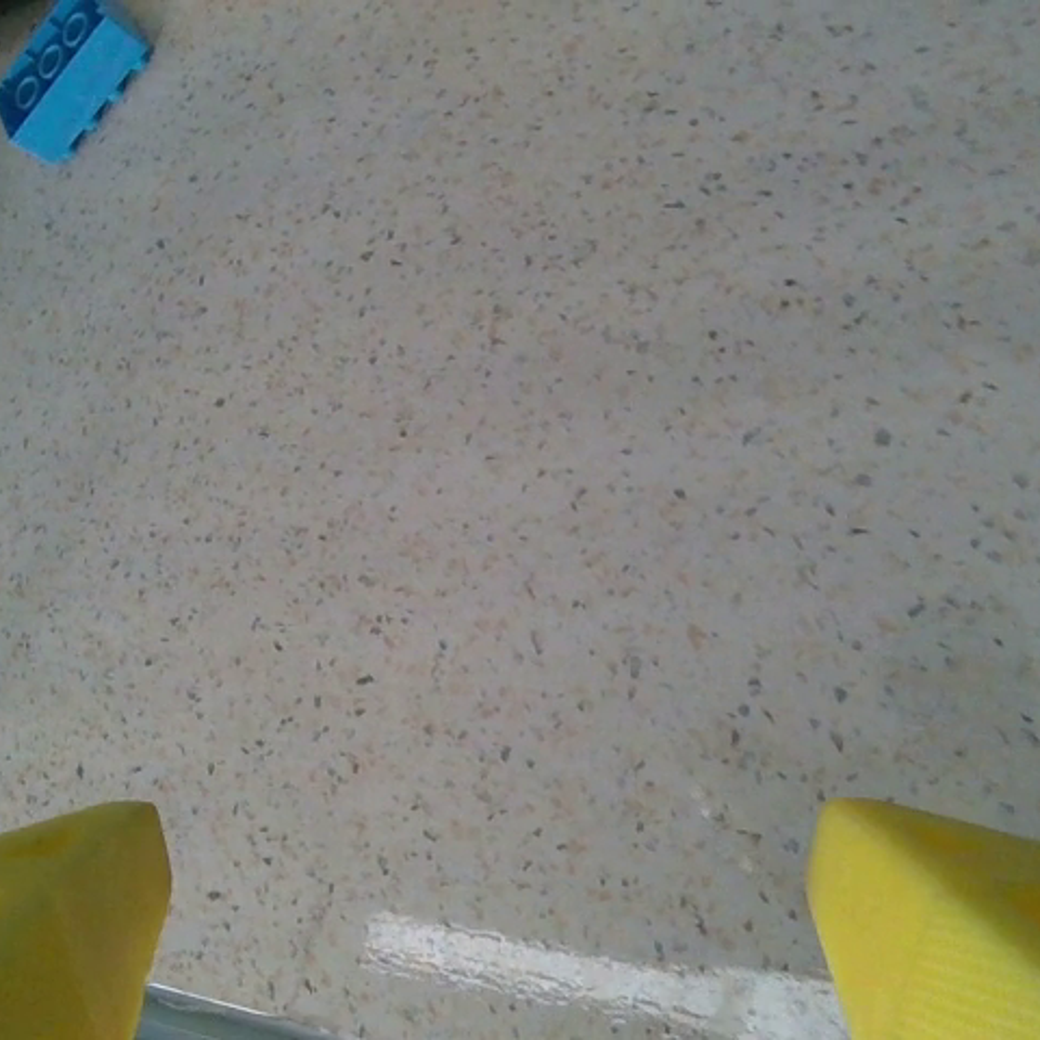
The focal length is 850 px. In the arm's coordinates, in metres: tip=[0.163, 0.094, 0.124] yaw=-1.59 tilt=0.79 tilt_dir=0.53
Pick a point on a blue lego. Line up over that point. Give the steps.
Blue lego: pixel (76, 63)
Where the gripper would land: (721, 761)
Offset right in the picture ≈ -0.215 m
Offset up in the picture ≈ 0.251 m
Picture right, in the arm's axes = (cos(yaw), sin(yaw)) = (cos(-1.59), sin(-1.59)) = (-0.019, -1.000)
Picture up, in the arm's axes = (-sin(yaw), cos(yaw)) = (1.000, -0.019)
Move = offset right * picture right + offset up * picture up = -0.215 * (-0.019, -1.000) + 0.251 * (1.000, -0.019) = (0.255, 0.210) m
Goal = tip + move = (0.163, 0.094) + (0.255, 0.210) = (0.418, 0.304) m
Length of the move = sqrt(0.255^2 + 0.210^2) = 0.330 m
Lined up already (within 0.02 m)? 0.330 >= 0.02, so no
